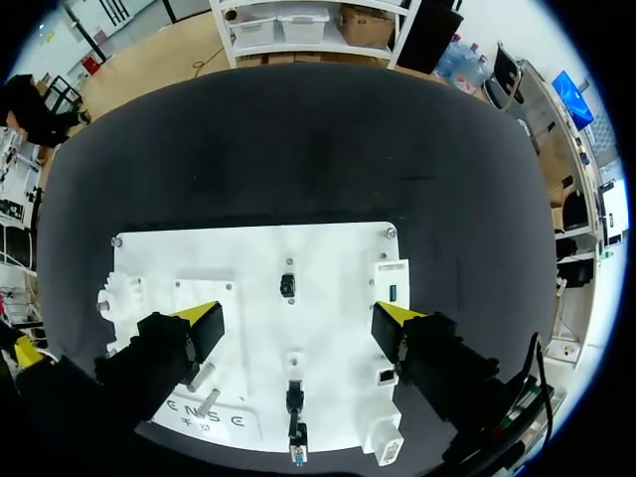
- Depth order question: does pixel column 399, row 147 come after pixel column 188, row 298 going away from the camera?
- yes
- depth of pixel column 183, row 333
Reply in plain English.
- It's about 2.4 inches away.
- What's the z-distance of pixel column 354, row 219 from the camera? Reply in plain English.
- Approximately 7.0 inches.
- What is the distance between the camera and pixel column 397, row 147? Reply in plain English.
- Roughly 7.5 inches from the viewpoint.
- please estimate depth for pixel column 170, row 296
Reply in plain English.
- That's 6.2 inches.
- How far off is pixel column 368, row 185 from whoever took this picture? Reply in plain English.
- About 7.2 inches from the camera.
